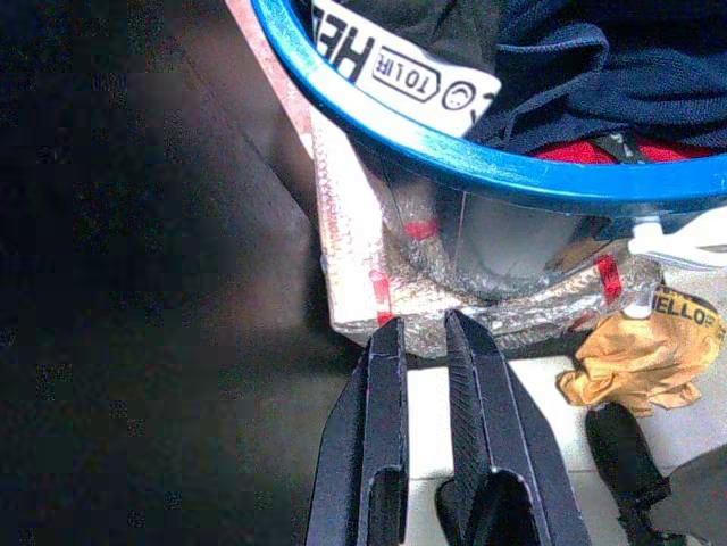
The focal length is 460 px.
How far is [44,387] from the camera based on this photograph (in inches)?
6.05

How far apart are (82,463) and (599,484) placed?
2.107 feet

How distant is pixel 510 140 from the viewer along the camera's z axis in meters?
0.228

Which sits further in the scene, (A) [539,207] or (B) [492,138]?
(B) [492,138]

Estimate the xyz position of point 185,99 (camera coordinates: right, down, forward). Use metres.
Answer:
(-0.111, -0.108, 0.280)

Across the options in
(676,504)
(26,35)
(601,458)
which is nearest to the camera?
(26,35)

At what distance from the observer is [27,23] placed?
0.167m

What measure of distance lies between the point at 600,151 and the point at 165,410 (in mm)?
242

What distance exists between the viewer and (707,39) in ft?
0.626

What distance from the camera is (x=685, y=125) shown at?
8.26 inches

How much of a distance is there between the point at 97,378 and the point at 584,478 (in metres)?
0.636

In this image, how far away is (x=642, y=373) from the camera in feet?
1.971

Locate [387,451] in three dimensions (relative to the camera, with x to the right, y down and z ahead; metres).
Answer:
(0.003, 0.027, 0.072)

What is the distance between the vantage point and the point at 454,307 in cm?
46.3

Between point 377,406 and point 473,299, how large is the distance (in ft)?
1.285

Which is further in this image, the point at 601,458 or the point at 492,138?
the point at 601,458

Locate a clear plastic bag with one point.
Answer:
[477, 273]

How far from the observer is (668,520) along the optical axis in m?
0.463
